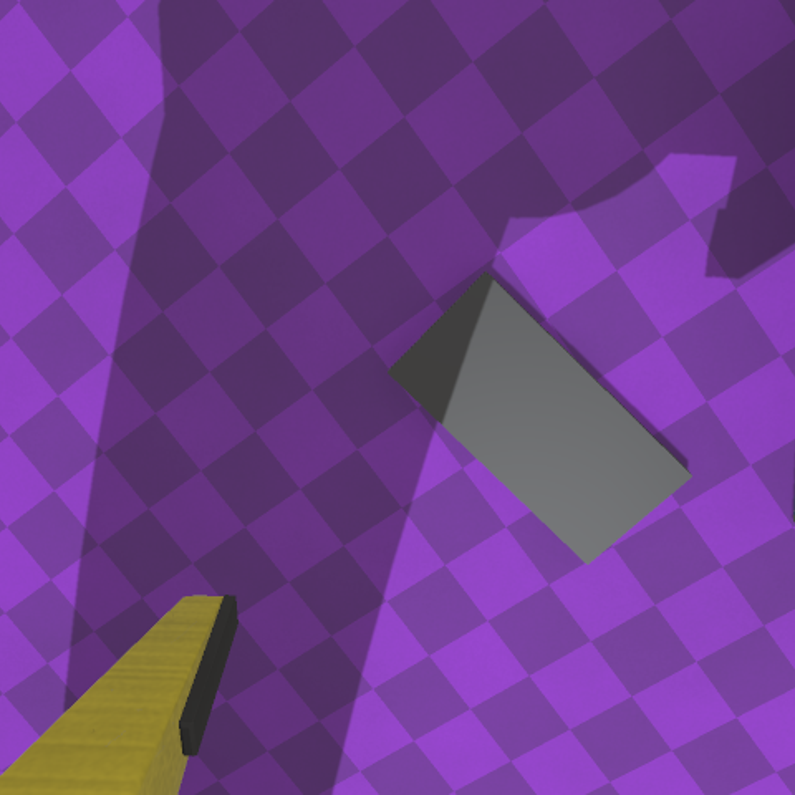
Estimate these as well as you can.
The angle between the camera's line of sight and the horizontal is 75°.
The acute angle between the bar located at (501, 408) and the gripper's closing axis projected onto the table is 43°.
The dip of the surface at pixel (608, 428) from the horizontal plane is 0°.
